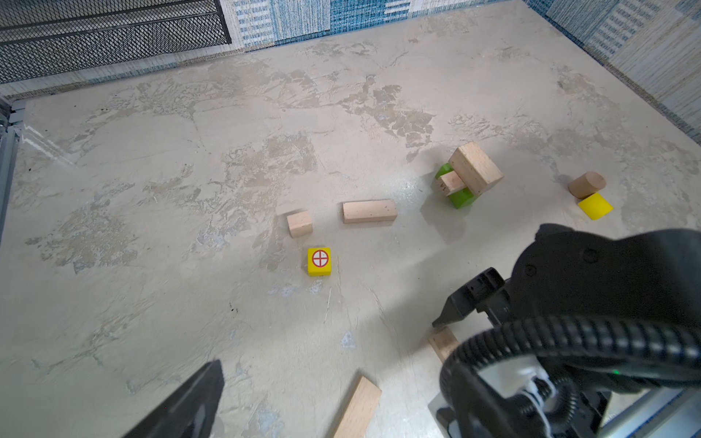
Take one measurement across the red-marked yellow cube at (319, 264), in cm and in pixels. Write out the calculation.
Actual size ≈ 3.2 cm
Edge pixels: (319, 248), (319, 275)
Apparent size = 275 - 248 = 27 px
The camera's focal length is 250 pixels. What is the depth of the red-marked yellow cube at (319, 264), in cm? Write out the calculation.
Depth = focal length · actual size / apparent size = 250 · 3.2 / 27 = 29.6 cm
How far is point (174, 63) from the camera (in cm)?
47.5
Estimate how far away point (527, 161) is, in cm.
41.8
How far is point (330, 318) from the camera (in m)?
0.297
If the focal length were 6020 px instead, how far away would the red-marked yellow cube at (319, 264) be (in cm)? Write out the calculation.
Depth = focal length · actual size / apparent size = 6020 · 3.2 / 27 = 713.5 cm
